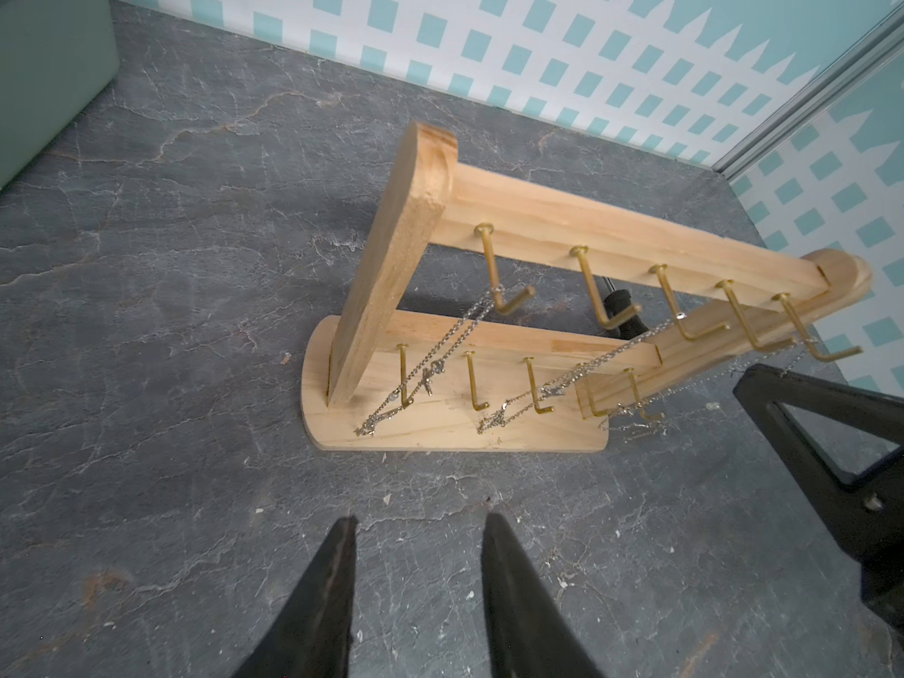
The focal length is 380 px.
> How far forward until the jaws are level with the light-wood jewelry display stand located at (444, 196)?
5.1 cm
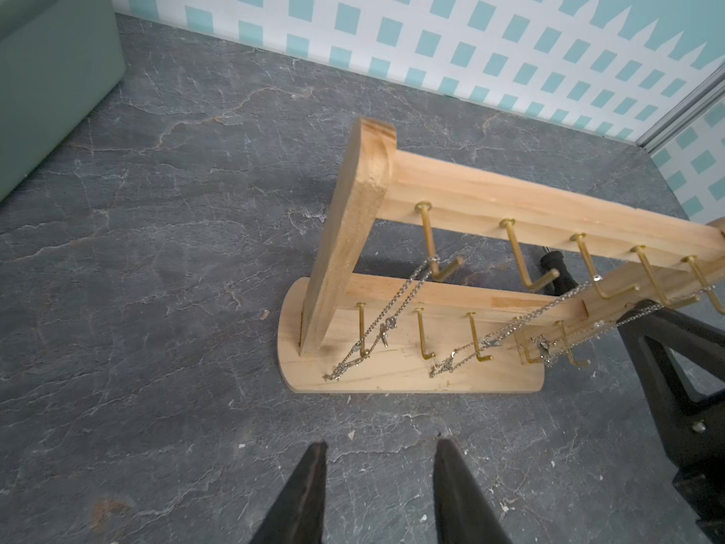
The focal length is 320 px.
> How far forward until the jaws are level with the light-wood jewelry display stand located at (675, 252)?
9.7 cm
